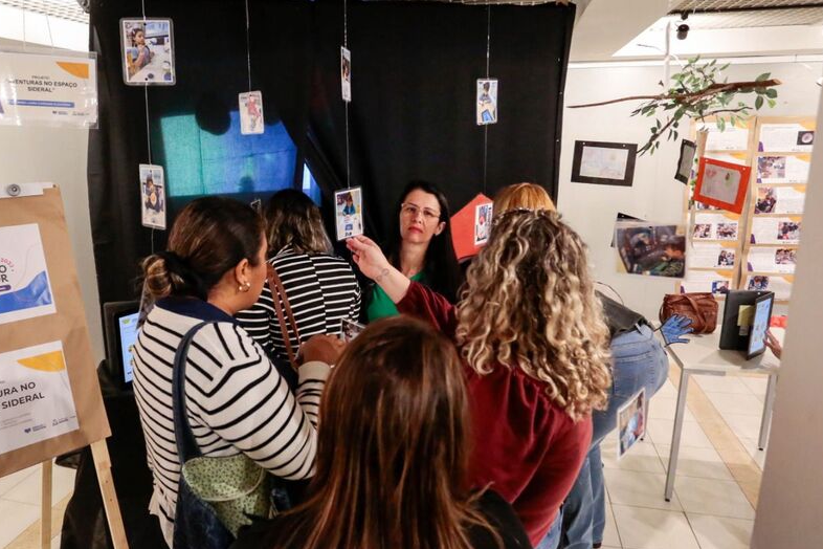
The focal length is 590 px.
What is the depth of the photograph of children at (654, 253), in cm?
280.1
